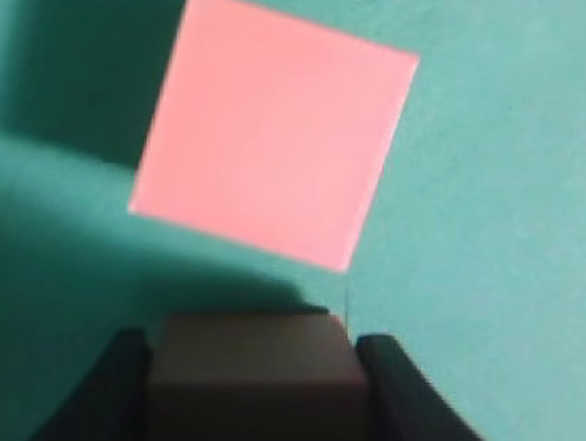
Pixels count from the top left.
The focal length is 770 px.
Q1. Let me know the depth of the held cube near [255, 418]. Use metres.
A1. 0.098

Q2. what is distance of the spot at [79, 152] to the camera
Use metres.
A2. 0.126

Q3. Find the depth of the free cube near [274, 130]. Use metres.
A3. 0.098

Q4. Is the spot at [270, 429] more remote from the camera than the spot at [24, 400]? True or false?
A4. False

Q5. Which object lies further away from the lens, the spot at [63, 327] or the spot at [272, 361]?
A5. spot at [63, 327]

Q6. Which is nearer to us in this shot, the spot at [179, 131] or the spot at [100, 101]?
A6. spot at [179, 131]

